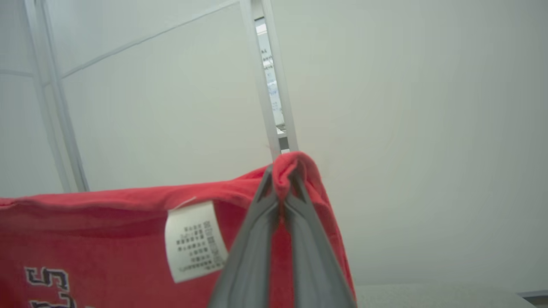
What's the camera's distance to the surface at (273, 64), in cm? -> 73.9 centimetres
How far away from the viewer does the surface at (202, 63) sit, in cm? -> 79.4 centimetres
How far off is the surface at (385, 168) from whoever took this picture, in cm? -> 69.0 centimetres
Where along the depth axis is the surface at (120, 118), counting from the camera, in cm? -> 91.5 centimetres
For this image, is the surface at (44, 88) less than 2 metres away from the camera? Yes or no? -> yes
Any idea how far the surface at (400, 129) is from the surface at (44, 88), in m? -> 1.618 metres
